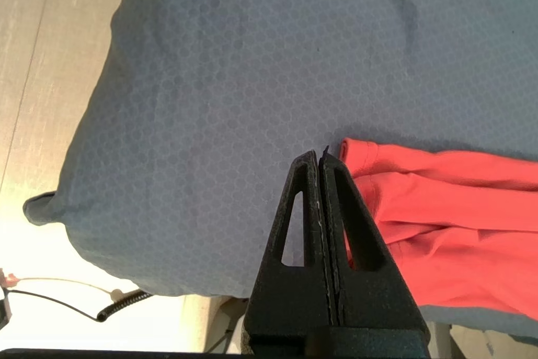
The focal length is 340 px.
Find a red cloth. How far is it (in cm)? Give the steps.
Location: (485, 216)
Endpoints: (471, 307), (494, 155)
Apparent size = sqrt((494 - 471)**2 + (307 - 155)**2) = 154 px
True size ~ 12.6 cm
Depth = focal length * true size / apparent size = 340 * 12.6 / 154 = 27.8 cm
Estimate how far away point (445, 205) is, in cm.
24.4
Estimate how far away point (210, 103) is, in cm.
21.5
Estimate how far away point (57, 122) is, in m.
0.71
